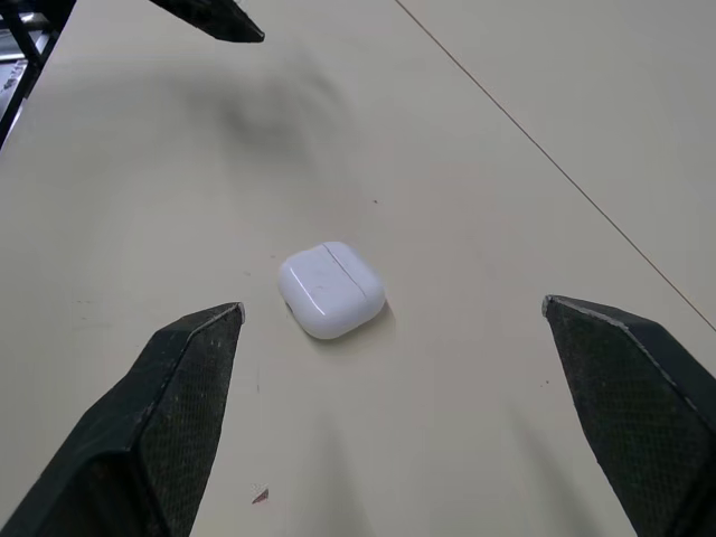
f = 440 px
Looking at point (321, 480) and point (368, 352), the camera sits closer to point (321, 480).
The actual distance between point (628, 493) and point (368, 352) is close to 138mm.
The vector from point (251, 188) to point (336, 443) has a length of 177mm.
Point (628, 493) appears at a camera distance of 72mm.
Point (336, 443) is at a depth of 175mm.
The camera's distance to point (251, 188) comes out to 286mm.
Looking through the camera, point (686, 327) is about 213mm away.
